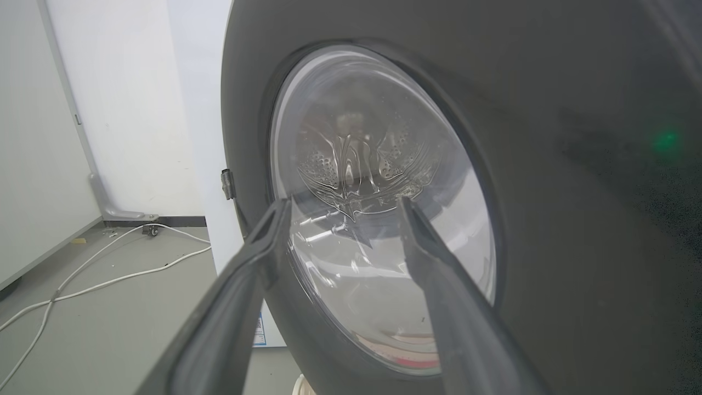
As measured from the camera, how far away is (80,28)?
80.8 cm

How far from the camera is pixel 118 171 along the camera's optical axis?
3.337 feet

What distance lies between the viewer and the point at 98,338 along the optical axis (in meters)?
0.649

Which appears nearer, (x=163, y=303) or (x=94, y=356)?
(x=94, y=356)

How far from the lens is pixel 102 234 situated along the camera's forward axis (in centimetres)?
106.1

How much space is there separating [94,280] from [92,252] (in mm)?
182

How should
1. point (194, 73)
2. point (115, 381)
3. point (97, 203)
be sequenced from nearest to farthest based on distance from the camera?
point (194, 73) → point (115, 381) → point (97, 203)

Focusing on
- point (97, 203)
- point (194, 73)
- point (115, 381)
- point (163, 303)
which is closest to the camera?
point (194, 73)

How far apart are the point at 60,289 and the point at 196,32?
0.965 m

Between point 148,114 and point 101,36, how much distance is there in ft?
0.887

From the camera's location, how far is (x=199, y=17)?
34.2 cm

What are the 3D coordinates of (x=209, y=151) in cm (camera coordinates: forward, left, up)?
(41.4, 21.5, 5.9)

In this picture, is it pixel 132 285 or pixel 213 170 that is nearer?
pixel 213 170

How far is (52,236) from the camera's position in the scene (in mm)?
839

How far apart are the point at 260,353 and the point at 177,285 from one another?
395 mm

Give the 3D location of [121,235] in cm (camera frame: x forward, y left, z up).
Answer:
(106.5, 92.4, -18.6)

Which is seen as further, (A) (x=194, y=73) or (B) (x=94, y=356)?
(B) (x=94, y=356)

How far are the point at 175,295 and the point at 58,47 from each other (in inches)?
35.48

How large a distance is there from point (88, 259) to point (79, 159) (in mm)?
364

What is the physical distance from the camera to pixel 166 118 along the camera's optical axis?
95.1 cm

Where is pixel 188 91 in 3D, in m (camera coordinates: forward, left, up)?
(0.379, 0.229, 0.140)

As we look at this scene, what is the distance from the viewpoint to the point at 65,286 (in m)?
0.799

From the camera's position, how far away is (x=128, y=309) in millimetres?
737
